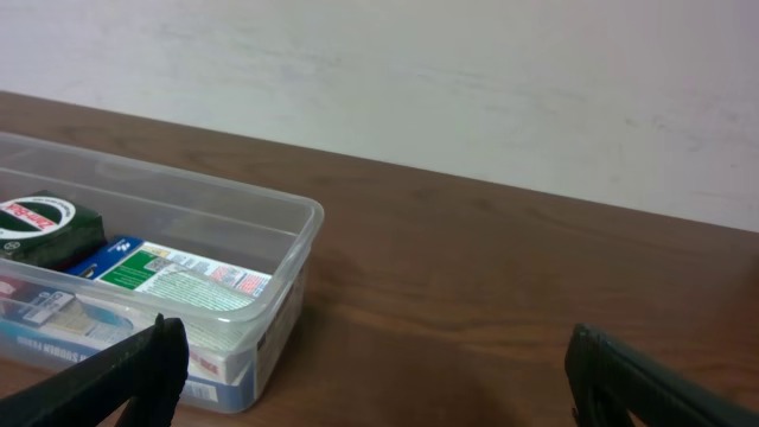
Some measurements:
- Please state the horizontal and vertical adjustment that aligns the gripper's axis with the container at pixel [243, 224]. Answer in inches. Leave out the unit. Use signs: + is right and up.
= (-4.3, -2.7)
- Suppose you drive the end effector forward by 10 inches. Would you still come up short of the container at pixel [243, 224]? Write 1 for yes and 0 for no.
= 0
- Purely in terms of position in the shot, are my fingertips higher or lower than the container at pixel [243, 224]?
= lower
